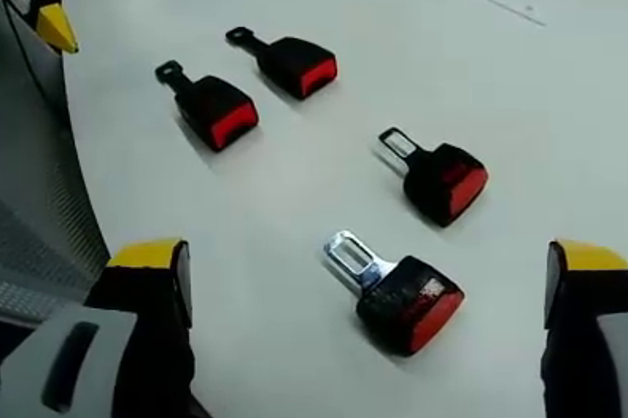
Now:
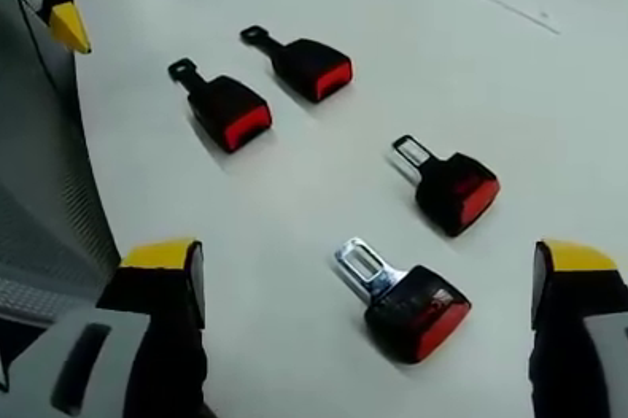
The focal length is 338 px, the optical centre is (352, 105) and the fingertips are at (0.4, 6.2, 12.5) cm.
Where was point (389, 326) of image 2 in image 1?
[380, 318]
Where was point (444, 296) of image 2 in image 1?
[435, 286]
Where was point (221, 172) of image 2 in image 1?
[209, 170]
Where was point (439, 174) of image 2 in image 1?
[426, 164]
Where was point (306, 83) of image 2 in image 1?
[291, 80]
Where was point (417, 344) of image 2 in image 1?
[410, 336]
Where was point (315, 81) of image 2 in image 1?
[300, 78]
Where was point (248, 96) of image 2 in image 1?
[235, 94]
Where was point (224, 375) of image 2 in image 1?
[220, 377]
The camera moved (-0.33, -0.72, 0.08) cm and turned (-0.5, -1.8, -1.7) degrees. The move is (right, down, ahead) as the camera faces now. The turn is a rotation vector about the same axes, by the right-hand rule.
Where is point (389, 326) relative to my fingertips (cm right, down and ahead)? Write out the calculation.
Match in image 1: (380, 318)
Lens distortion: too large to triangulate
Estimated depth ≈ 15.9 cm
Right of the camera ≈ 2.1 cm
Down from the camera ≈ 12.4 cm
Offset = (right, down, depth) - fingertips = (2.1, 12.4, 15.9) - (0.4, 6.2, 12.5) = (1.7, 6.2, 3.4) cm
Would the fingertips close on that exact spot? no
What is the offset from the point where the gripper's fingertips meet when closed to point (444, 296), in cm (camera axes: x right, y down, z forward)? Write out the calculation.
Match in image 1: (435, 286)
Lens distortion: too large to triangulate
Estimated depth ≈ 16.7 cm
Right of the camera ≈ 5.3 cm
Down from the camera ≈ 11.0 cm
Offset = (right, down, depth) - fingertips = (5.3, 11.0, 16.7) - (0.4, 6.2, 12.5) = (4.9, 4.8, 4.2) cm
Would the fingertips close on that exact spot? no
